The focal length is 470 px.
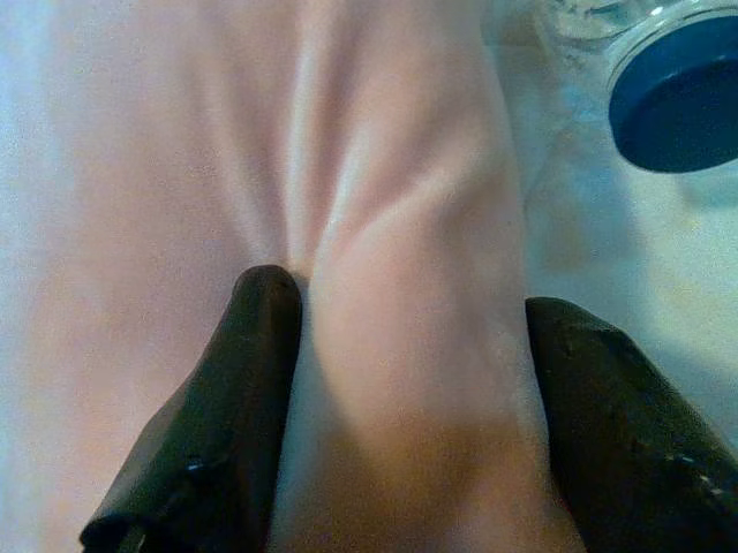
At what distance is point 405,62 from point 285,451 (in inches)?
3.07

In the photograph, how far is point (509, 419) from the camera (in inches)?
2.91

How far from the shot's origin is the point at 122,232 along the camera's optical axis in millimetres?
108

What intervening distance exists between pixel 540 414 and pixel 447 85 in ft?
0.215

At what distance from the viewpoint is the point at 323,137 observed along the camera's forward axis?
0.328ft

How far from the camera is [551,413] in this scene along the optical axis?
0.077 m

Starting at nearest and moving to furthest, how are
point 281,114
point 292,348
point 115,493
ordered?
point 115,493
point 292,348
point 281,114

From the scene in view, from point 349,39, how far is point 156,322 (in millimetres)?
74

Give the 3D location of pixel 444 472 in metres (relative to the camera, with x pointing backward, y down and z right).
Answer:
(-0.070, 0.030, 0.012)

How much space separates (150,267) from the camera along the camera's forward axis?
10.7 centimetres

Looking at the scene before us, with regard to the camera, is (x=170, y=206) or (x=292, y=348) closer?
(x=292, y=348)

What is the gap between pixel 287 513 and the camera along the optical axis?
6.9 centimetres

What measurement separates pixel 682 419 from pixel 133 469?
0.071 metres

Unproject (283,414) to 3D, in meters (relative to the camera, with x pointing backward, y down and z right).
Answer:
(-0.075, 0.023, -0.013)

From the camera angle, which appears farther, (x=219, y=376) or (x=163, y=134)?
(x=163, y=134)

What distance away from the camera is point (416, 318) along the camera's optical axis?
7.8 cm

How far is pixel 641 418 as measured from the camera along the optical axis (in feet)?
0.205

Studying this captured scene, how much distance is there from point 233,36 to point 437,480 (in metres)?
0.101

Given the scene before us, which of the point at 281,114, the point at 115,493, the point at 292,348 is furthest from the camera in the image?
the point at 281,114

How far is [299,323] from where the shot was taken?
3.57 inches

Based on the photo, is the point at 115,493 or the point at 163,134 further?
the point at 163,134

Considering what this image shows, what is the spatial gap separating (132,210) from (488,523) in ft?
0.317

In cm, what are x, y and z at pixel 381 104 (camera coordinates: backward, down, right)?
(-9.6, -3.5, 0.3)
